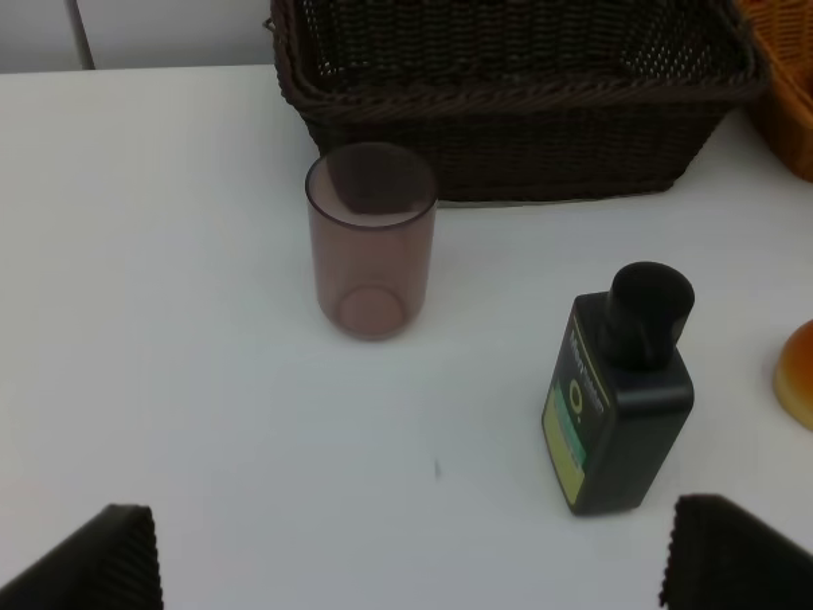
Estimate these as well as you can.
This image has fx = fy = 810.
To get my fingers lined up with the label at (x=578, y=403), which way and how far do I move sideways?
About 8.4 cm right, I think.
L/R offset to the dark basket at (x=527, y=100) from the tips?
7.7 cm right.
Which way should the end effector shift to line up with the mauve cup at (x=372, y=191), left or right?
It's left for the mauve cup at (x=372, y=191).
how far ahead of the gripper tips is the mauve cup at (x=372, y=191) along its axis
33.0 cm along the approach axis.
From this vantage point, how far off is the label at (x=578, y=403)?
It's roughly 37.3 cm from the lens.
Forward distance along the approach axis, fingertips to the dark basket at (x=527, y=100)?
Around 37.4 cm to go.
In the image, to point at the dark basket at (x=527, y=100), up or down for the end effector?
Go up to aim at the dark basket at (x=527, y=100).
